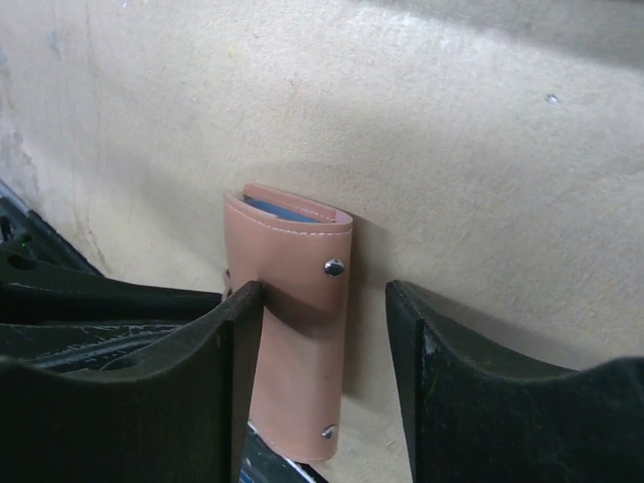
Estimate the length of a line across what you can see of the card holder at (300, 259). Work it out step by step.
Real size ≈ 11.4 cm
Opposite edges: (288, 193), (288, 457)
Apparent size = 457 - 193 = 264 px
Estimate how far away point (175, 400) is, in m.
0.064
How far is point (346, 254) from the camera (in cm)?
14.6
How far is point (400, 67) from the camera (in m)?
0.122
